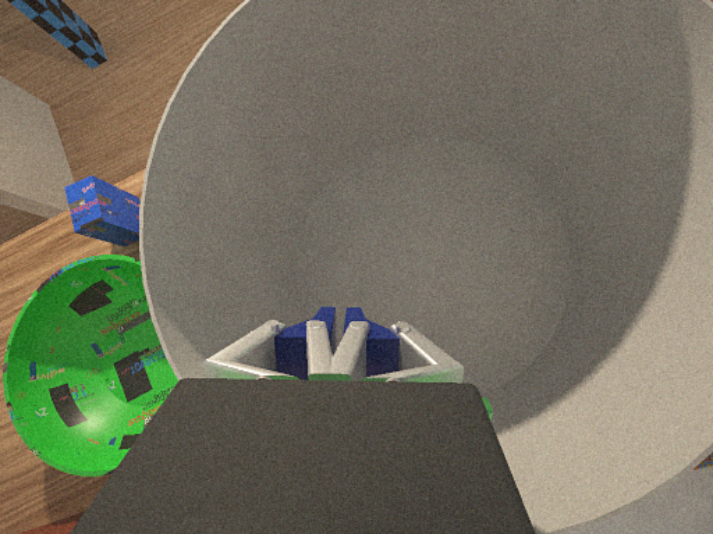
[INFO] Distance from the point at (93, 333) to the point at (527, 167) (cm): 36 cm
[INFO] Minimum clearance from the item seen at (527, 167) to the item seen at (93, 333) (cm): 5 cm
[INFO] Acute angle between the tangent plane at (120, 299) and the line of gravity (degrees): 52°
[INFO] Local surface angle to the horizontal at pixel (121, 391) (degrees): 1°
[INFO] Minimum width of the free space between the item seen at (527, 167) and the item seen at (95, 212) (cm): 12 cm
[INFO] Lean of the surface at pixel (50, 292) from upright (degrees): 10°
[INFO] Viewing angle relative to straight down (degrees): 12°
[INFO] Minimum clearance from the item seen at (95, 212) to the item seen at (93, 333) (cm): 2 cm
